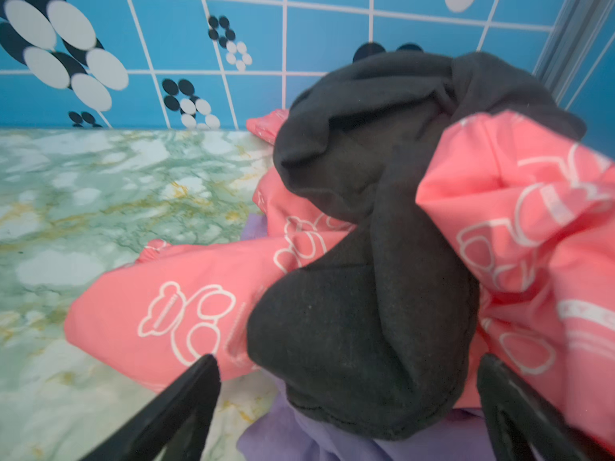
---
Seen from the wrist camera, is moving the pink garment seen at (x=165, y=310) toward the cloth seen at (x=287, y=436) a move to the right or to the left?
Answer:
right
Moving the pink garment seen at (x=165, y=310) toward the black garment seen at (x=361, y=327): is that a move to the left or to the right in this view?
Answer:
right
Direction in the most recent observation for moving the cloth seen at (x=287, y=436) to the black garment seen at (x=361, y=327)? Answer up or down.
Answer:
up
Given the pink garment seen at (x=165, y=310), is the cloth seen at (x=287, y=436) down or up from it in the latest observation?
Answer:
down
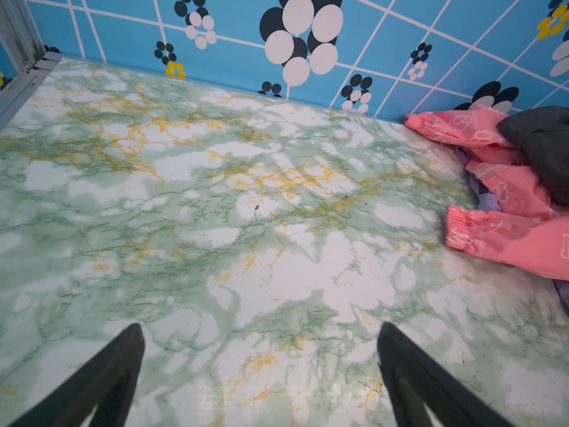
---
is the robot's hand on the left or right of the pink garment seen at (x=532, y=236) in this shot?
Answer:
left
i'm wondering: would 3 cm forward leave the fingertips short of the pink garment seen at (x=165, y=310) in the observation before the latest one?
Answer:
yep
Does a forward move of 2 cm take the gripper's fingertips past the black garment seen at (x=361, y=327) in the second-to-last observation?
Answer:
nope
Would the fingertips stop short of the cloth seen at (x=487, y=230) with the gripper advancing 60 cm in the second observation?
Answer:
nope
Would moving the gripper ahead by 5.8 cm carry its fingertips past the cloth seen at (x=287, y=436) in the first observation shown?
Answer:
yep
